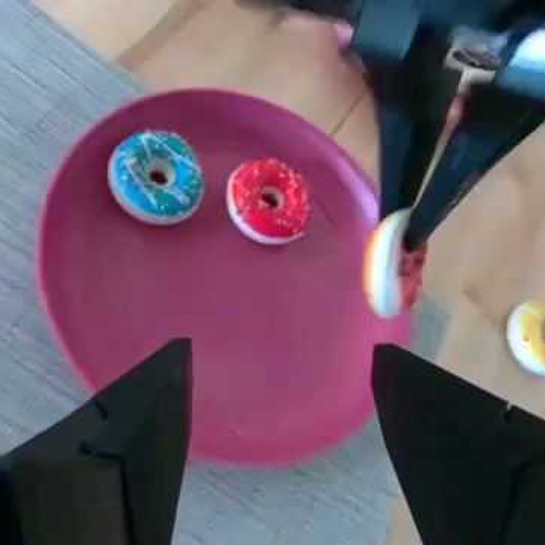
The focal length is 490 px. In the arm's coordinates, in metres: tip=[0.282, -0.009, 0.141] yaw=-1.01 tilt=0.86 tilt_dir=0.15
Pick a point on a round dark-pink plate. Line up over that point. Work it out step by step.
Round dark-pink plate: pixel (209, 377)
Where the gripper would land: (140, 435)
Offset right in the picture: about 0.031 m
Offset up in the picture: about 0.028 m
Picture right, in the arm's axes = (cos(yaw), sin(yaw)) = (cos(-1.01), sin(-1.01)) = (0.532, -0.847)
Picture up, in the arm's axes = (-sin(yaw), cos(yaw)) = (0.847, 0.532)
Move = offset right * picture right + offset up * picture up = 0.031 * (0.532, -0.847) + 0.028 * (0.847, 0.532) = (0.040, -0.011) m
Target = tip + move = (0.282, -0.009) + (0.040, -0.011) = (0.322, -0.020) m
Length of the move = sqrt(0.040^2 + (-0.011)^2) = 0.041 m
Lined up before the move (within 0.02 m)? 0.041 >= 0.02, so no
